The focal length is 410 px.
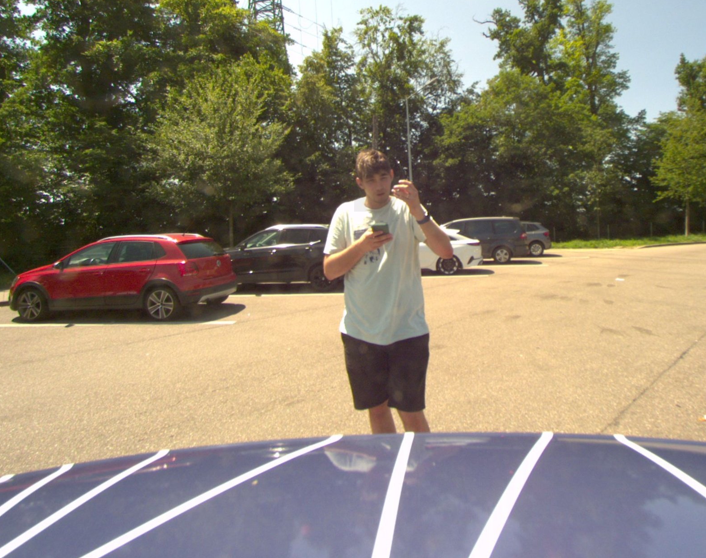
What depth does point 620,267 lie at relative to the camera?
12406mm

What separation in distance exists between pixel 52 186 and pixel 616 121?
125 ft

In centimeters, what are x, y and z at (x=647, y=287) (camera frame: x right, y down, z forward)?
(694, 23, 880)

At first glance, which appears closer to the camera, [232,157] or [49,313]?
[49,313]

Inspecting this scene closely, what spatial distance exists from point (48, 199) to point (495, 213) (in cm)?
2555

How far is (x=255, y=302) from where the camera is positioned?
32.1ft

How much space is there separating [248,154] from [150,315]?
10841 mm

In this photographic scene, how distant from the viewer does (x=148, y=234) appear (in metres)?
21.7

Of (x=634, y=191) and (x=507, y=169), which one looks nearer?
(x=507, y=169)

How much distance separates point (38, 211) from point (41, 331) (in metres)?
15.8

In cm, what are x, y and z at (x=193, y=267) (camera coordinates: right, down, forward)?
(-264, -24, 752)

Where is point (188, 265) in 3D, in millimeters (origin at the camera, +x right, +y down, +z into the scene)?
(-2821, -294, 7778)

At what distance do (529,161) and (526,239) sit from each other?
593 inches

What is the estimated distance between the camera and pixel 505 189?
28914mm

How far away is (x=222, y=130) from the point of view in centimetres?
1663

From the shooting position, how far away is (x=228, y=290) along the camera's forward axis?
27.2 ft

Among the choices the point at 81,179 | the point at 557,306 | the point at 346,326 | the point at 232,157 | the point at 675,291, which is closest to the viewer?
the point at 346,326

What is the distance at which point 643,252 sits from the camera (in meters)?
17.4

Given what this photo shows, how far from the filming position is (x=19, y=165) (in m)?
13.9

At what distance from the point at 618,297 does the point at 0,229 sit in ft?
79.0

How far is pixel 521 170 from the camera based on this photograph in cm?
2649

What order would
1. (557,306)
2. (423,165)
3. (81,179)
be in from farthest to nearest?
(423,165)
(81,179)
(557,306)

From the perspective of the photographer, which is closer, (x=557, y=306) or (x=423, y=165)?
(x=557, y=306)
